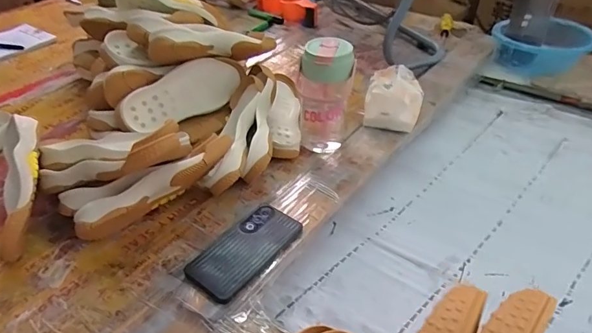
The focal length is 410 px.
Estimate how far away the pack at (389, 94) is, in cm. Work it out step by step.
Edges: (394, 65), (394, 131)
True size parallel to the image plane ≈ 12.7 cm
Size in pixels = 131 - 65 = 66 px
Depth = focal length * true size / size in pixels = 410 * 12.7 / 66 = 78.9 cm
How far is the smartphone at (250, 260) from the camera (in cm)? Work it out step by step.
Edges: (201, 289), (286, 214)
True size parallel to the image plane ≈ 15.9 cm
Size in pixels = sqrt((286 - 201)^2 + (289 - 214)^2) = 113 px
Depth = focal length * true size / size in pixels = 410 * 15.9 / 113 = 57.7 cm
